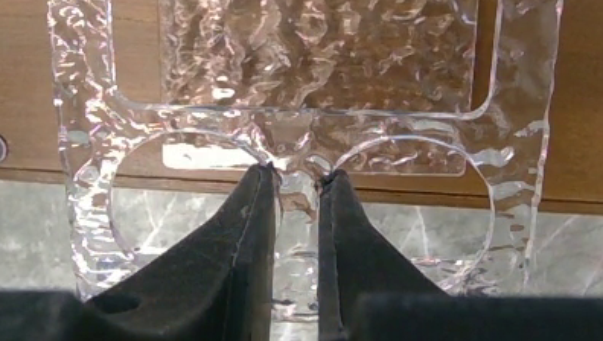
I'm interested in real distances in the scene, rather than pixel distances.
> I'm wondering how far the spot at pixel (587, 63) is from the spot at pixel (229, 22). Round it.
approximately 13 centimetres
> Compared with the spot at pixel (541, 122), is the spot at pixel (587, 63) farther from the camera?
yes
> In three-dimensional space, how far apart are the spot at pixel (443, 38) and the spot at pixel (285, 107)? Round it.
approximately 4 centimetres
